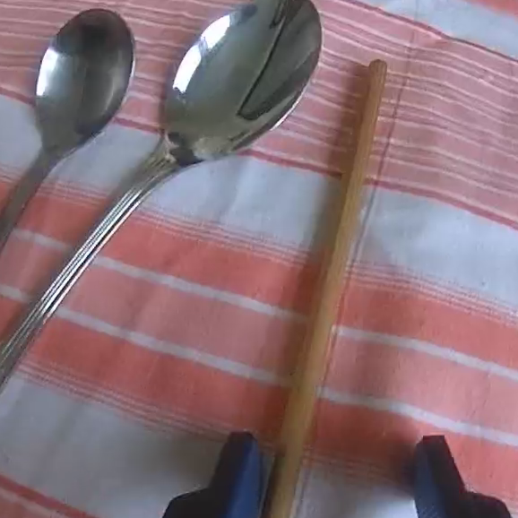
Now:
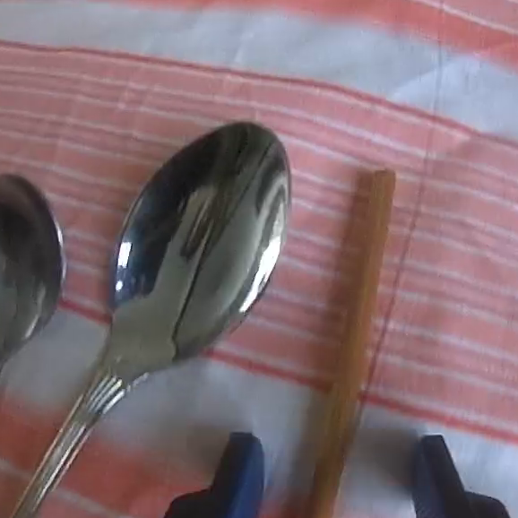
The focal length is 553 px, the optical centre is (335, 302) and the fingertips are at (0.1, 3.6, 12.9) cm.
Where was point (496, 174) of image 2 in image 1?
[463, 60]
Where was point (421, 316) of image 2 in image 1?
[415, 136]
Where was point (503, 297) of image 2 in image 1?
[475, 130]
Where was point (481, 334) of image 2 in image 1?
[462, 150]
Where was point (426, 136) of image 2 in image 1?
[410, 33]
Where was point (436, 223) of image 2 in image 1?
[421, 83]
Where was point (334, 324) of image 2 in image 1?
[344, 138]
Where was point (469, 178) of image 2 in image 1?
[443, 60]
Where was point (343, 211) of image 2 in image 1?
[349, 72]
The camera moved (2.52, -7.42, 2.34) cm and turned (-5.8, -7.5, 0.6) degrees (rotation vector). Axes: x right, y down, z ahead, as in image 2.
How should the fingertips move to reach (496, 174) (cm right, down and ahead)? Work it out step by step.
Same point in image 1: (463, 60)
Lens distortion: too large to triangulate
Estimated depth ≈ 14.8 cm
Right of the camera ≈ 4.5 cm
Down from the camera ≈ -3.6 cm
Offset = (right, down, depth) - fingertips = (4.5, -3.6, 14.8) - (0.1, 3.6, 12.9) = (4.4, -7.2, 1.9) cm
Between the fingers? no
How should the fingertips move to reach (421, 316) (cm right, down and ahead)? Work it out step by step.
Same point in image 1: (415, 136)
Lens distortion: small
With the camera's turn undone = (415, 136) rotated by (5.8, 7.5, -0.6) degrees = (493, 66)
Disparity in y = 66 - 316 = -250 px
Pixels from centre = 66 - 302 = -236 px
Depth = (focal length · move down - pixels from centre · move ahead) / disparity = (553 · (-7.42) - (-236) · 2.34) / (-250) = (-4103.26 - (-552.24)) / (-250) = -3551.02 / (-250) = 14.2 cm
Right of the camera = (x - centre x) · depth / focal length = (421 - 335) · 14.2 / 553 = 2.2 cm
Down from the camera = (y - centre y) · depth / focal length = (316 - 302) · 14.2 / 553 = 0.4 cm
Offset = (right, down, depth) - fingertips = (2.2, 0.4, 14.2) - (0.1, 3.6, 12.9) = (2.1, -3.2, 1.3) cm
Between the fingers? no
